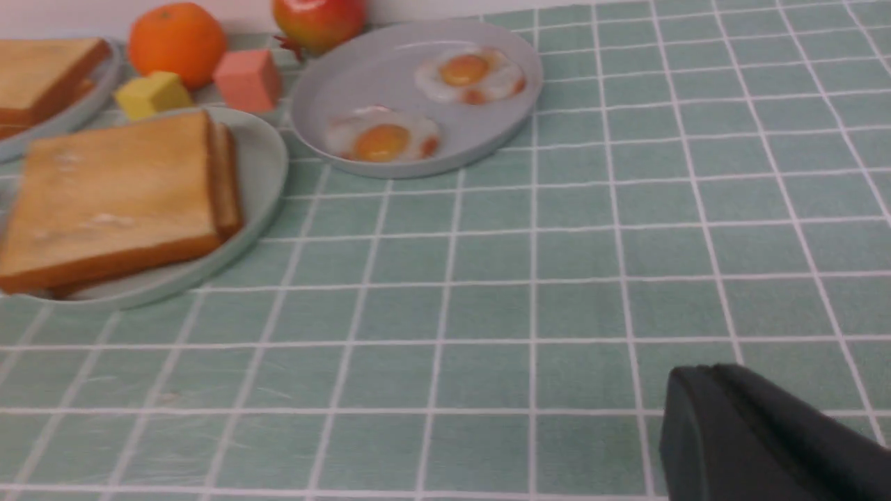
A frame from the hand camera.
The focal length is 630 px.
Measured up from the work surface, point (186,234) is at 3.2 cm.
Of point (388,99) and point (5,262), point (388,99) is lower.
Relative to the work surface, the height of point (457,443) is 0.0 cm.
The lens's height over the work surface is 26.2 cm.
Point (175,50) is 4.1 cm above the work surface.
